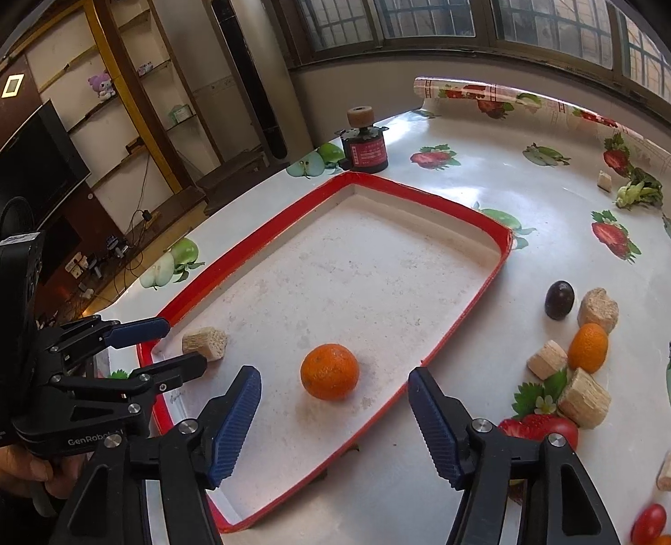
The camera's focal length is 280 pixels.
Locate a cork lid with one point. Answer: x=360, y=117
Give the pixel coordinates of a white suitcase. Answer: I can't tell, because I don't see any white suitcase.
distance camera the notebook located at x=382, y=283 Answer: No notebook in view, so I can't say.
